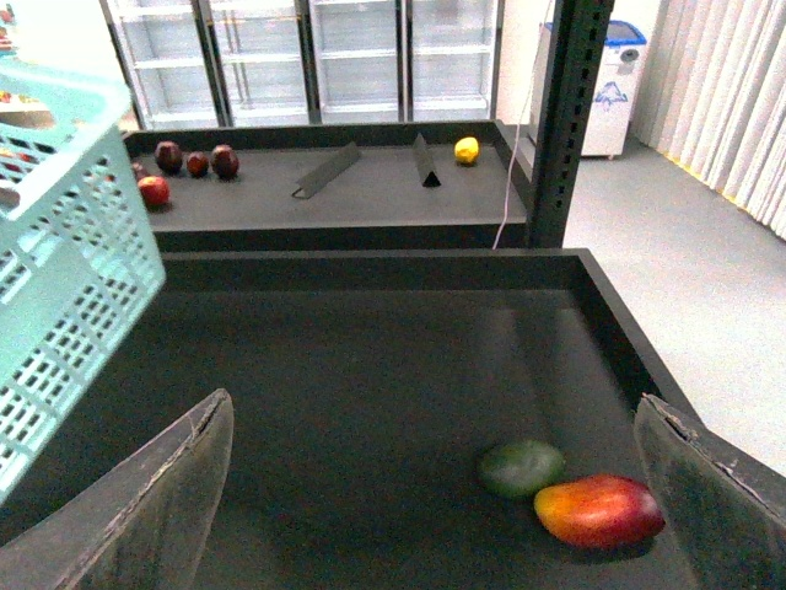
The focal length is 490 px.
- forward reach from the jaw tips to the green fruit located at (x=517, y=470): 27.4 centimeters.
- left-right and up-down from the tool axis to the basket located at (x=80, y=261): 24.7 centimeters left, 8.9 centimeters down.
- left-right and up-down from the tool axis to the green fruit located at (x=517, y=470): 12.0 centimeters right, 33.4 centimeters down.
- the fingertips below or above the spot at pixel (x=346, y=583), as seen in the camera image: Above.
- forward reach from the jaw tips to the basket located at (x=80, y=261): 25.8 centimeters.
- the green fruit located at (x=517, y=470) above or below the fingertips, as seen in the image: Below.
